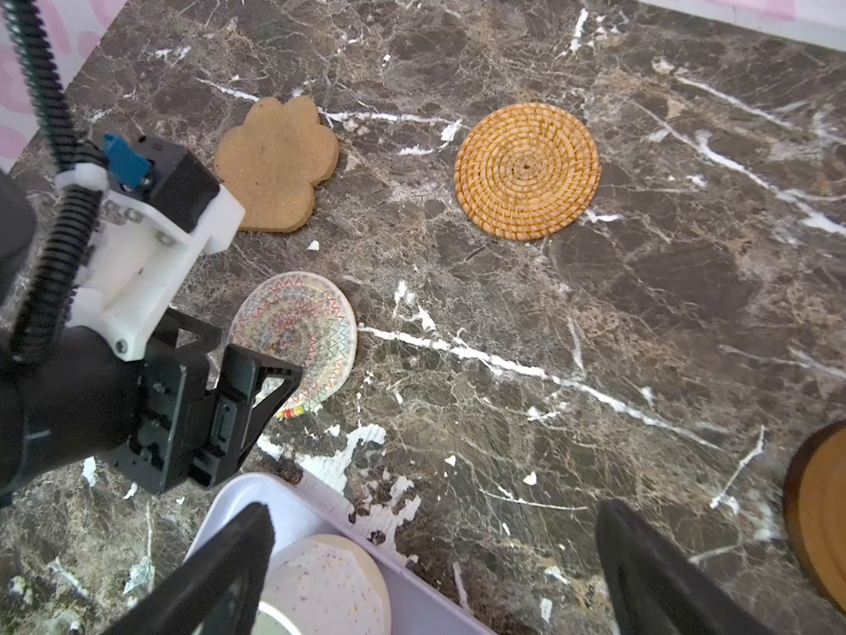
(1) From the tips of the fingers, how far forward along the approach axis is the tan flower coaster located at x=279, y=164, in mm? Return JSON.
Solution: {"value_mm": 270}
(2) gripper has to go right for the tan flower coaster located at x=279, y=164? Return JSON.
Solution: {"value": false}
